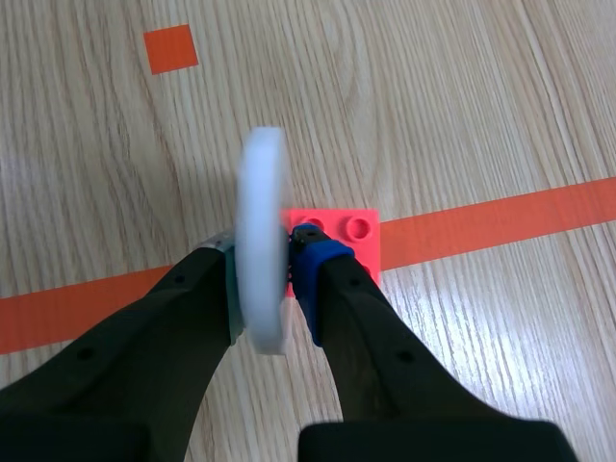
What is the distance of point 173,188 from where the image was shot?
0.155 m

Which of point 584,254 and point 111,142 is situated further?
point 584,254

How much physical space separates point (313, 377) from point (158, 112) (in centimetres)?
12.8

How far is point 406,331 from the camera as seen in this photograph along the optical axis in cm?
7.4

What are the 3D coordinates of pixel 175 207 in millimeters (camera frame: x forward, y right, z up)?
(153, -56, 9)

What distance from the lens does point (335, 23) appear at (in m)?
0.178

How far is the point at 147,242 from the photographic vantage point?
15.0 cm

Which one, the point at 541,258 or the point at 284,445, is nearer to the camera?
the point at 284,445

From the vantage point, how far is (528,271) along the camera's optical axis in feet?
0.557

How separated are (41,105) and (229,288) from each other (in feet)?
0.393

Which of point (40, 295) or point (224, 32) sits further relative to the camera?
point (224, 32)

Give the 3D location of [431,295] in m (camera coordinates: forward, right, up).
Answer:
(0.162, 0.051, -0.029)

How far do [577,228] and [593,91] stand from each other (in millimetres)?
75

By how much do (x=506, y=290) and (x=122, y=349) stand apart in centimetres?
15.7

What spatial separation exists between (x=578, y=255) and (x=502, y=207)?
0.142 ft

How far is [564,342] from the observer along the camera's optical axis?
6.55 inches

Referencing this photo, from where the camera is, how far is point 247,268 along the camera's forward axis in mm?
91

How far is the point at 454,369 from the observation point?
0.157 metres

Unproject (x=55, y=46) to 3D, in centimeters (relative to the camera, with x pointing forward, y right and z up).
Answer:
(15.8, -11.0, 7.7)

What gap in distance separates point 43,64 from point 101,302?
103 mm

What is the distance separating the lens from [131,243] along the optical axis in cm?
14.9
